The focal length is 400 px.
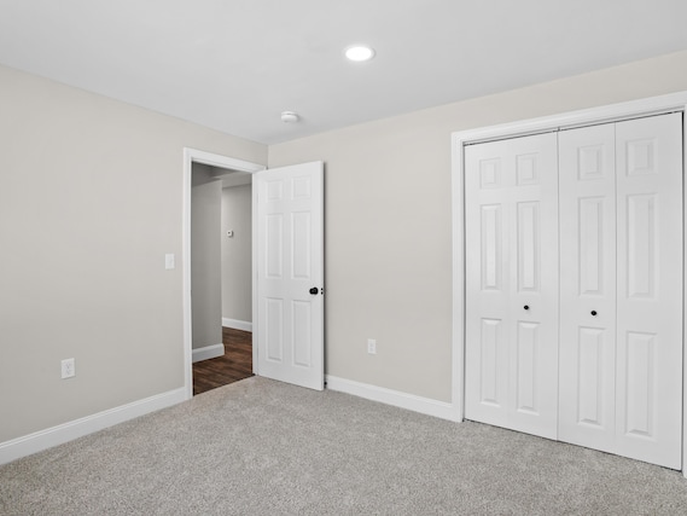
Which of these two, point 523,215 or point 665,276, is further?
point 523,215

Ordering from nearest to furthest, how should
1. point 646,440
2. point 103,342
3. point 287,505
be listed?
point 287,505 < point 646,440 < point 103,342

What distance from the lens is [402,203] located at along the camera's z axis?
126 inches

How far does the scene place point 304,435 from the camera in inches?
107

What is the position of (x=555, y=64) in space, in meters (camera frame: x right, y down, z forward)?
(1.23, -1.12, 2.35)

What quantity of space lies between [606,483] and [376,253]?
2065mm

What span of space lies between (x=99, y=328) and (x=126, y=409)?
2.10ft

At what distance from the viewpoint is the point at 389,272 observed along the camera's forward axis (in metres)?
3.30

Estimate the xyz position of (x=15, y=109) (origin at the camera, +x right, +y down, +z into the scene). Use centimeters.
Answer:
(-196, -89, 239)

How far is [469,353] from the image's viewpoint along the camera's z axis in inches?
116

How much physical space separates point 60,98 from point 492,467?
3505 millimetres

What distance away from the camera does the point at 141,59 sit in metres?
2.27

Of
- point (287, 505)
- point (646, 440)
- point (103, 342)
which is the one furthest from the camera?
point (103, 342)

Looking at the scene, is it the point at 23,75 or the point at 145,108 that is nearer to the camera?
the point at 23,75

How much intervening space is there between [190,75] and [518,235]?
2.35m

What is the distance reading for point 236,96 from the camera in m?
2.80

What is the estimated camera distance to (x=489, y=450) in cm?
253

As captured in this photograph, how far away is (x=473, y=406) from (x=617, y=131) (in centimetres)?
203

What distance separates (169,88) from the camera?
8.76 ft

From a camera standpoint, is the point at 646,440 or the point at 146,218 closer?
the point at 646,440

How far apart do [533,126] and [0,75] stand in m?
3.25

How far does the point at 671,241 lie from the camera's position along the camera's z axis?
227cm

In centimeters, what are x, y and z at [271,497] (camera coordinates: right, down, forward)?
(-37, 122, 205)
